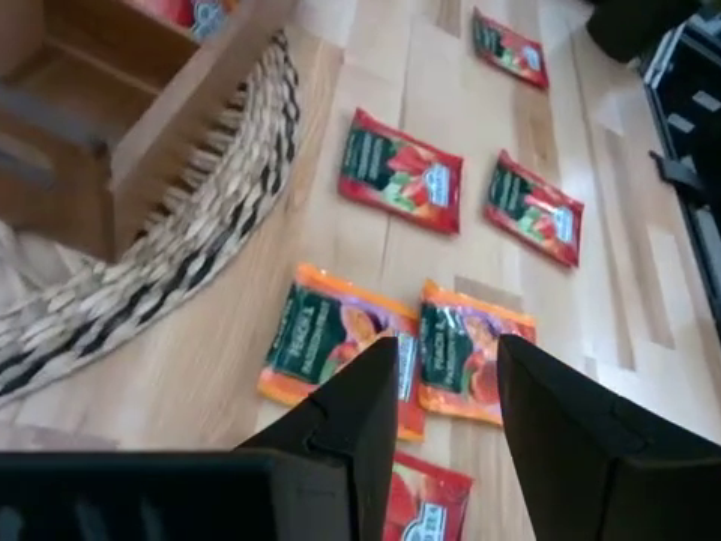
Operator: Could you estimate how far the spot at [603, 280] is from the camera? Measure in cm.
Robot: 31.7
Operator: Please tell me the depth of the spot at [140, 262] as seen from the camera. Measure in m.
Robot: 0.201
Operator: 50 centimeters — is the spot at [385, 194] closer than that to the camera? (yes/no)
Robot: yes
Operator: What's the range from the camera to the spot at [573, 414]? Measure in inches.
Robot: 2.6
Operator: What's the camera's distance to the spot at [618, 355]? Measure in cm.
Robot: 28.8
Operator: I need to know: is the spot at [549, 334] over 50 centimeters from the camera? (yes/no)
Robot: no
